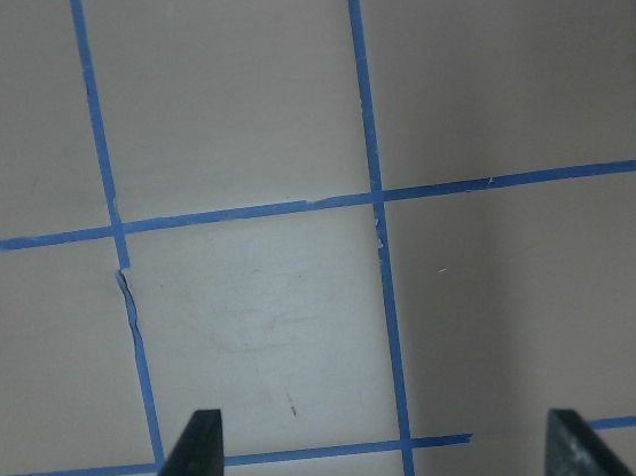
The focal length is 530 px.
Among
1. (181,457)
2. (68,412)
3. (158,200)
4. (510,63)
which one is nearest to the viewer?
(181,457)

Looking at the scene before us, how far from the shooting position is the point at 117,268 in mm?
501

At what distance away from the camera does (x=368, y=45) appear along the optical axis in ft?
1.479

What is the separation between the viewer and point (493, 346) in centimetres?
48.5

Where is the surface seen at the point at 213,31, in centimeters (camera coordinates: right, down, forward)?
(-9.0, -17.9, 45.9)

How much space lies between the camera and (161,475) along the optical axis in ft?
0.382

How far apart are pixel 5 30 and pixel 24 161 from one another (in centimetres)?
11.6

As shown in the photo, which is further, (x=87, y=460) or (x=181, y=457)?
(x=87, y=460)

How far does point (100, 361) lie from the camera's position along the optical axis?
518mm

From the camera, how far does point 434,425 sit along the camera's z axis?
1.648ft

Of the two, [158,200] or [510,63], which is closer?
[510,63]

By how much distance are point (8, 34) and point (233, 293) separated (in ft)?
0.991

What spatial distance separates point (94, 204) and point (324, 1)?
27.4 cm

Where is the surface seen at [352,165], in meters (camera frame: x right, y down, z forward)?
(0.031, -0.065, 0.469)

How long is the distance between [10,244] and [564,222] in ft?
1.663

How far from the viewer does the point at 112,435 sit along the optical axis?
1.739ft

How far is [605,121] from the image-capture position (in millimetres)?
445

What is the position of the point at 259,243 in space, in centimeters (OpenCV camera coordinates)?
(-5.3, 0.5, 48.7)

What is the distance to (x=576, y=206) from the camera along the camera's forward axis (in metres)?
0.459

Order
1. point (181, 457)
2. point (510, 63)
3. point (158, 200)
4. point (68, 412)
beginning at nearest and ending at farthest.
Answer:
point (181, 457), point (510, 63), point (158, 200), point (68, 412)

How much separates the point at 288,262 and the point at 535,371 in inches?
9.88

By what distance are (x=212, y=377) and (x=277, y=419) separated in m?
0.075
